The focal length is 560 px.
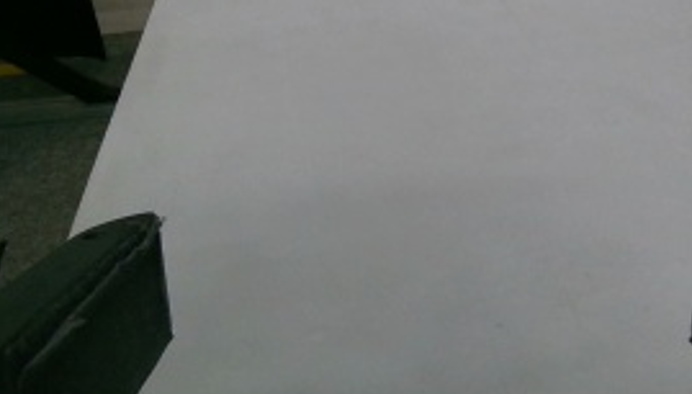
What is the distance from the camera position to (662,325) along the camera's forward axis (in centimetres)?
14.6

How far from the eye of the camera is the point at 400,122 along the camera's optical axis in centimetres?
20.3

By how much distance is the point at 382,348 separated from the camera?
0.471 ft

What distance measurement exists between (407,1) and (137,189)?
15.4 centimetres

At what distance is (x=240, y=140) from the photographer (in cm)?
19.7

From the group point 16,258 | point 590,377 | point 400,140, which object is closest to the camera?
point 590,377

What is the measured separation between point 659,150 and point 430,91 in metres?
0.085

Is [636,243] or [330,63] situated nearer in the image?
[636,243]

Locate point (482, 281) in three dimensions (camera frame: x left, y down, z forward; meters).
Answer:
(-0.039, 0.024, 0.157)

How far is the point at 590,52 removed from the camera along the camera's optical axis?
23.1 centimetres

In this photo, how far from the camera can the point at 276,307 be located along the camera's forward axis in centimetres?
15.2

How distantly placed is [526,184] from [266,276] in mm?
89

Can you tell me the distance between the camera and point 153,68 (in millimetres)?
228

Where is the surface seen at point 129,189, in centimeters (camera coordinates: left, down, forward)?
(6.9, -0.2, 18.2)

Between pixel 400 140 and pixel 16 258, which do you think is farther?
pixel 16 258

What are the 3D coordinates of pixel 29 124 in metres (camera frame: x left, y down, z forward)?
(0.536, -0.122, 0.971)

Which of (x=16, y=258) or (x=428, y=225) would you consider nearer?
(x=428, y=225)

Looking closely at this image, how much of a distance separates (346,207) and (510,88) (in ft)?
0.289

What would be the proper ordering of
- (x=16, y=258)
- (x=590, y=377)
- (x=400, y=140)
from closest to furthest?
(x=590, y=377) → (x=400, y=140) → (x=16, y=258)

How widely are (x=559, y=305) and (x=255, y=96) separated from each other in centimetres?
13.1

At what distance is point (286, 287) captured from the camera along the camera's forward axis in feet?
0.512

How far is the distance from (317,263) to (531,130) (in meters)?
0.094

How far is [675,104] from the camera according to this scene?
20.7 cm
